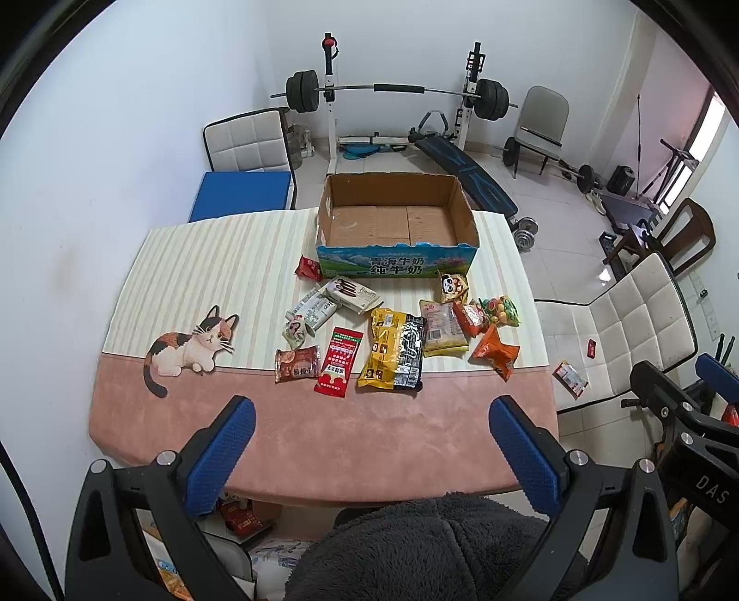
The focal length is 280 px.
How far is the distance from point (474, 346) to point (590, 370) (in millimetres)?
619

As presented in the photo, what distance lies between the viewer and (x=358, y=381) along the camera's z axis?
1.476ft

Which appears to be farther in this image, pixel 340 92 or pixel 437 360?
pixel 340 92

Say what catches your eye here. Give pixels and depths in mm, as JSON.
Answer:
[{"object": "empty cardboard box", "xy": [397, 231], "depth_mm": 595}, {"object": "red sachet", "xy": [337, 363], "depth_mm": 470}, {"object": "orange packet", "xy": [497, 354], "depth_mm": 459}, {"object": "table", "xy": [324, 444], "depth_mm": 407}, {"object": "yellow-and-black bag", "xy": [393, 354], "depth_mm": 460}]

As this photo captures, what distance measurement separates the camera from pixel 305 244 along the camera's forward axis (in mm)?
593

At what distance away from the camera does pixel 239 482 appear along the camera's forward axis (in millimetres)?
369

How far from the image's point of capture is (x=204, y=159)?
3.059 feet

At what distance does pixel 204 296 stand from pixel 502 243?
678 millimetres

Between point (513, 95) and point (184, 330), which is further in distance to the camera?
point (513, 95)

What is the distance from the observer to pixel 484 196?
1.530 m

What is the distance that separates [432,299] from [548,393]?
0.949 feet

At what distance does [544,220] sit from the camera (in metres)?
1.653

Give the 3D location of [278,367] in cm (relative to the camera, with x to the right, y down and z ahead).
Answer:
(-15.9, 9.4, 46.4)

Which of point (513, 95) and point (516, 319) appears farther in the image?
point (513, 95)

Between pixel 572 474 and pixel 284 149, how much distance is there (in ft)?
3.827

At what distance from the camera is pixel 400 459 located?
0.396 metres

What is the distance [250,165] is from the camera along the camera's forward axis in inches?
38.18

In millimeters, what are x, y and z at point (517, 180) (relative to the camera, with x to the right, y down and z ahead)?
(1167, -1054, 1860)
